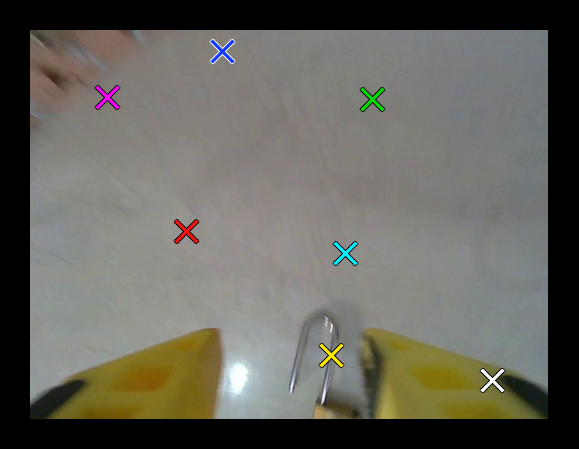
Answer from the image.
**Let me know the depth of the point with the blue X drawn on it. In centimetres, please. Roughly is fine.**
21

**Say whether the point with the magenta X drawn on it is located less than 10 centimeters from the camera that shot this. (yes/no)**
no

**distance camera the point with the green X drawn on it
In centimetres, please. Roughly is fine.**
20

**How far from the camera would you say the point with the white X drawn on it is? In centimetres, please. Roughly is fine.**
6

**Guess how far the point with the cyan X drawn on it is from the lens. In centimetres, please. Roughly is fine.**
20

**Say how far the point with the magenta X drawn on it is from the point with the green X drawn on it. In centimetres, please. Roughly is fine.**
19

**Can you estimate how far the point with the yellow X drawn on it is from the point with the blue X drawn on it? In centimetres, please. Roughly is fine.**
21

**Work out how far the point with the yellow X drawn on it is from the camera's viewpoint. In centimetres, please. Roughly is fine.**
20

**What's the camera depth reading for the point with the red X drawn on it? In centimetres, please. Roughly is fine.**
22

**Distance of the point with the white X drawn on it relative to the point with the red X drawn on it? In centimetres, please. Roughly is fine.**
19

